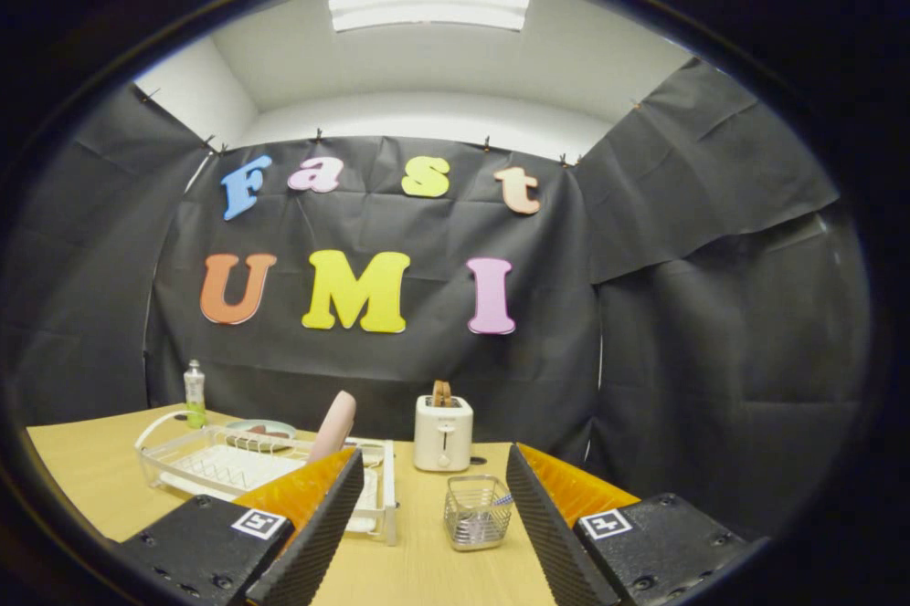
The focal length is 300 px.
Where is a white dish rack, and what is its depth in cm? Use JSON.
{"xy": [212, 461], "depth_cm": 38.4}
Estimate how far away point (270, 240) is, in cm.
88.6
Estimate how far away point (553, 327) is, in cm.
98.5
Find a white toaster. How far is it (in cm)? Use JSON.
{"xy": [443, 433], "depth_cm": 55.7}
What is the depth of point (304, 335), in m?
0.888
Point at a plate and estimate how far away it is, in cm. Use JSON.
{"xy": [260, 429], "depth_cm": 65.2}
